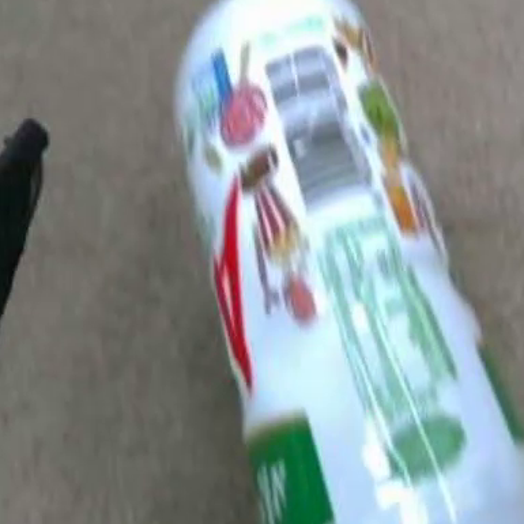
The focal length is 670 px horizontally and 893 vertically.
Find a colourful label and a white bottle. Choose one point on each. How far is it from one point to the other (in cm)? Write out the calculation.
Colourful label: at (281, 449), depth ≈ 11.9 cm
White bottle: at (399, 474), depth ≈ 11.0 cm
Offset in the image plane ≈ 1.9 cm
Depth offset = 11.9 − 11.0 = 0.9 cm
Distance = √(offset in the image plane² + depth offset²) = √(1.9² + 0.9²) = 2.1 cm
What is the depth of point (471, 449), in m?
0.111
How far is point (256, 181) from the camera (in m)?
0.136
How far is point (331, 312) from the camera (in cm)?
12.2
